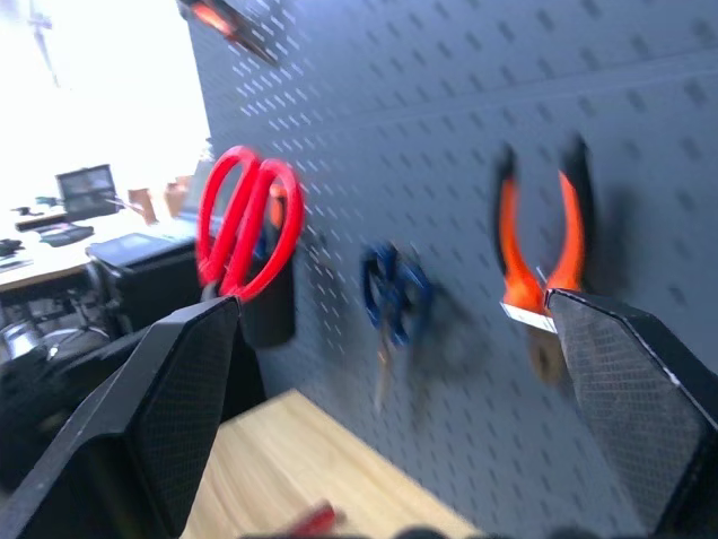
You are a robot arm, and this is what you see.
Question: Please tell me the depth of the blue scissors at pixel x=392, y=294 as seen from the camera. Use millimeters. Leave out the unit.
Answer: 353

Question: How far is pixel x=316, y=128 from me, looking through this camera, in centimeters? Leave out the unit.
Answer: 41

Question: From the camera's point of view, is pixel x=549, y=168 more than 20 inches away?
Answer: nope

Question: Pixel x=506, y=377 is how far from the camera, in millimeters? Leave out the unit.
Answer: 323

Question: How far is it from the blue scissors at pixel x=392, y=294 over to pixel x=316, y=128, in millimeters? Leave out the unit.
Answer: 177

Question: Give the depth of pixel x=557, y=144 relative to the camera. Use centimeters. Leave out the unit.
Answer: 24

